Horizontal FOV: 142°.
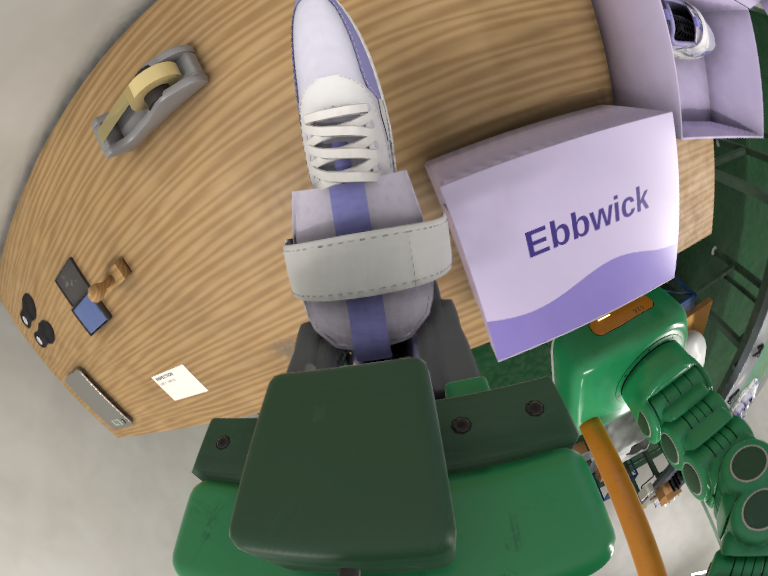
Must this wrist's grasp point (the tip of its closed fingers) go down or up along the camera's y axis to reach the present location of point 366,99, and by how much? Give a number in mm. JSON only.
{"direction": "up", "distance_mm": 77}

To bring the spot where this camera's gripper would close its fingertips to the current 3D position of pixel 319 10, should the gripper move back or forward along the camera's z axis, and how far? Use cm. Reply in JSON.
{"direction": "back", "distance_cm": 7.1}

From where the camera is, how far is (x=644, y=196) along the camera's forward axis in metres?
0.217

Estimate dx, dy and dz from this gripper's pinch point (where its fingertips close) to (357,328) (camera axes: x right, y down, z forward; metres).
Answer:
(-0.007, 0.007, -0.053)

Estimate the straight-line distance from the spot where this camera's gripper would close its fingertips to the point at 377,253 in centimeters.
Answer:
6.4

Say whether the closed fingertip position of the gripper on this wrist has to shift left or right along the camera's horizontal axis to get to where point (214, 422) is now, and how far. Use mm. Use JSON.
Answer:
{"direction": "left", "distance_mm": 46}

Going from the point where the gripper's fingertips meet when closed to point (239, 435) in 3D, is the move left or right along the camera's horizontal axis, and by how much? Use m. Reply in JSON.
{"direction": "left", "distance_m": 0.036}

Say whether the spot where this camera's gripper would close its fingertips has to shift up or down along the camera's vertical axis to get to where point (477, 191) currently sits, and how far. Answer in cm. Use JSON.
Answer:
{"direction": "up", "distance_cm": 8.0}

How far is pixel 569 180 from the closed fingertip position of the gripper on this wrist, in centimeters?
19.1

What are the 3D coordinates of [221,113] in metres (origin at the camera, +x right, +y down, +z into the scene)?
(-0.185, -0.198, 0.280)

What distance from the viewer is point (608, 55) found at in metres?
0.231

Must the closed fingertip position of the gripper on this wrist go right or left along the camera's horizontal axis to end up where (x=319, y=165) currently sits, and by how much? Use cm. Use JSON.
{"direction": "left", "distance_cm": 2.1}

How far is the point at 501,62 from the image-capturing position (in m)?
0.258

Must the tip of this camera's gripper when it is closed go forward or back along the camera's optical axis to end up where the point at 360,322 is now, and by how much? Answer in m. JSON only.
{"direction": "back", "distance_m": 0.053}

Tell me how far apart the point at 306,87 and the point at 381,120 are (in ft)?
0.109

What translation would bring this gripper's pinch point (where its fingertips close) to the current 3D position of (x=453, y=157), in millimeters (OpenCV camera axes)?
(71, -137, 127)

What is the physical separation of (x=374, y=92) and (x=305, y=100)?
2.9 cm

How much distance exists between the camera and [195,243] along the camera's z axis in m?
0.362

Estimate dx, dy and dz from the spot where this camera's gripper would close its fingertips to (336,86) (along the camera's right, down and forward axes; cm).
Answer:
(-1.5, -8.0, -6.2)

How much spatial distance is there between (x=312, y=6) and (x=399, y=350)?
0.622 ft
